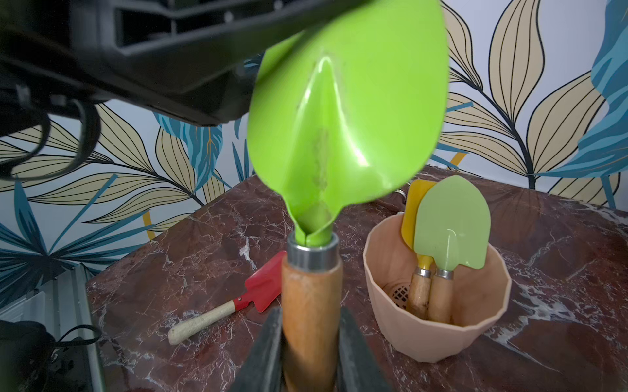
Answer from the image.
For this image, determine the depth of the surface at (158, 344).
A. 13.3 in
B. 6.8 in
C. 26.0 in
A

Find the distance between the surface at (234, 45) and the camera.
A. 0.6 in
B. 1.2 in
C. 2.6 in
C

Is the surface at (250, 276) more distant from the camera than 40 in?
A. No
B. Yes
A

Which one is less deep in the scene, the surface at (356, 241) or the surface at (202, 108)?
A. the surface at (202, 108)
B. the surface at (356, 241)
A

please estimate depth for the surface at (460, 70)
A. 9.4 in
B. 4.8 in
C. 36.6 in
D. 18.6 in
D

